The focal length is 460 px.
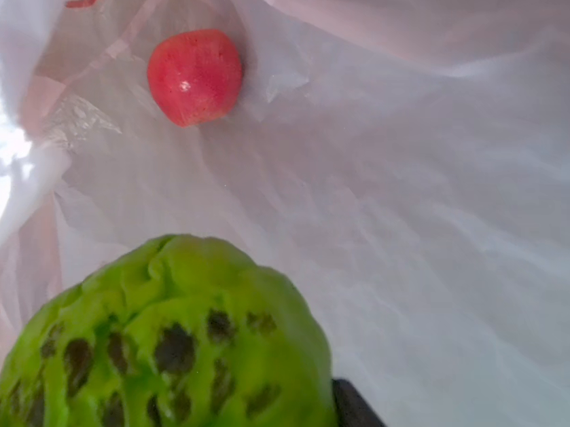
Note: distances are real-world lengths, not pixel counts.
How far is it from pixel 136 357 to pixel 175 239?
0.024m

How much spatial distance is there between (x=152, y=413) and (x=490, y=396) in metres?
0.196

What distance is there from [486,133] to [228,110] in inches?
6.14

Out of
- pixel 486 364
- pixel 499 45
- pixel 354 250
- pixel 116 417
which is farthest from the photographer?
pixel 354 250

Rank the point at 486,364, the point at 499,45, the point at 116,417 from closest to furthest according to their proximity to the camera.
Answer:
the point at 116,417 < the point at 499,45 < the point at 486,364

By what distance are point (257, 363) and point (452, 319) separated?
0.582 feet

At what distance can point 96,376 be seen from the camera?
0.232ft

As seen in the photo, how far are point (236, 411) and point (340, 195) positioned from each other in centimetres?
19.8

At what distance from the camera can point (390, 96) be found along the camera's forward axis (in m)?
0.236

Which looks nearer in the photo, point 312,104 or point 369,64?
point 369,64

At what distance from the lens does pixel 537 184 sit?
20.4cm

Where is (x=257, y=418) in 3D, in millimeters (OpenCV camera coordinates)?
(-5, 29, 76)

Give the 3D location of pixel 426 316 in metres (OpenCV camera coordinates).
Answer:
(0.062, 0.043, 0.245)

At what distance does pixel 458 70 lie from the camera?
21.3 cm

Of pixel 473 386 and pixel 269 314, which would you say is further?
pixel 473 386

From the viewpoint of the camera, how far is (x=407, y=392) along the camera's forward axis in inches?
10.21

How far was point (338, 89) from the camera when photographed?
10.04 inches

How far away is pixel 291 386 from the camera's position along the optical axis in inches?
3.17

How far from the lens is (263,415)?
0.252 feet

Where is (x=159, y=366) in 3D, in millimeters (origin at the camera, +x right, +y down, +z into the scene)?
(-20, 22, 73)

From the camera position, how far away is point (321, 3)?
0.253m

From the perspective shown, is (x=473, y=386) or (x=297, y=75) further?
(x=297, y=75)
